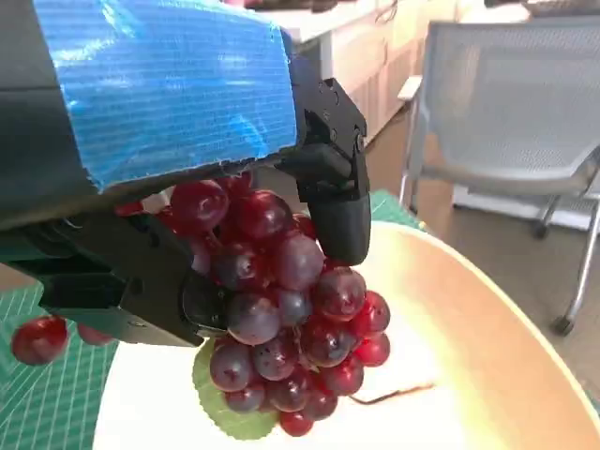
Quick one: depth of pixel x=523, y=353? Report lengths in millimeters. Leave out the unit.

208

depth from camera for pixel x=480, y=288
Report lengths in millimeters. Leave out the unit.

233

What's the range from the camera to pixel x=139, y=364? Report lengths in millimeters. Leave out the unit.

209

